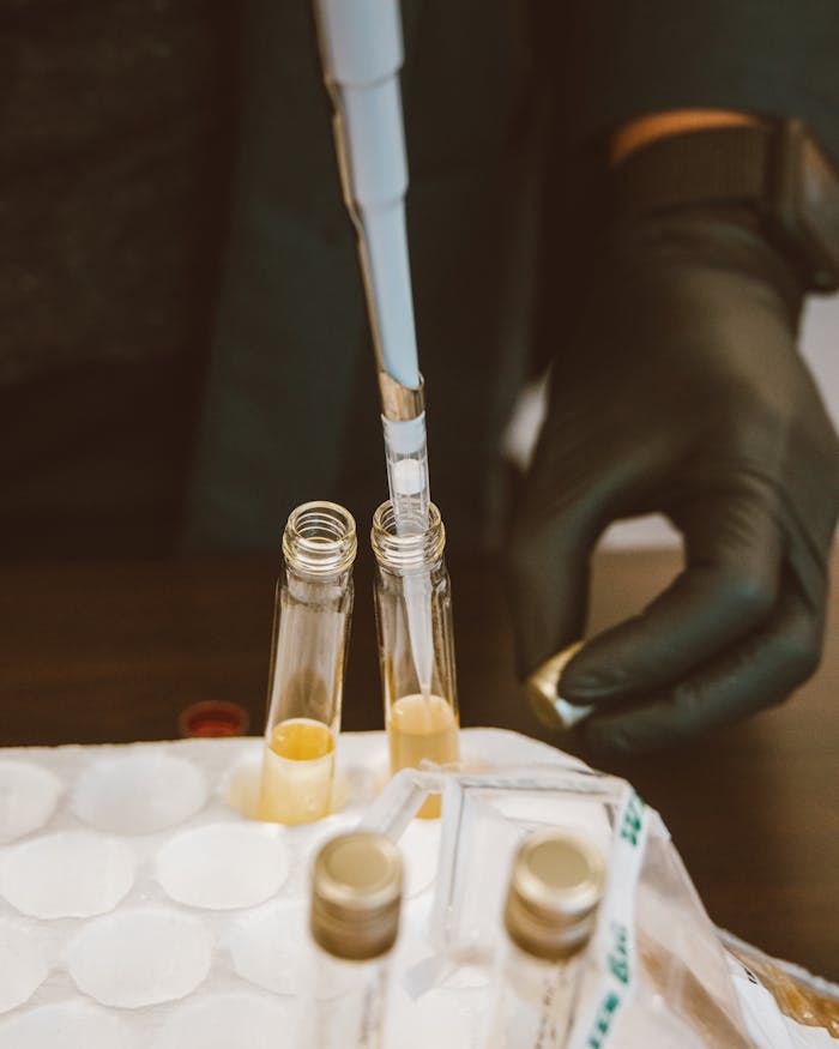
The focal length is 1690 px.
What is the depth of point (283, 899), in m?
0.364
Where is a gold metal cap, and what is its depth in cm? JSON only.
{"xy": [356, 896], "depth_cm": 26.9}
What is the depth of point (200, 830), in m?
0.381
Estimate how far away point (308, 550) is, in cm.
34.6
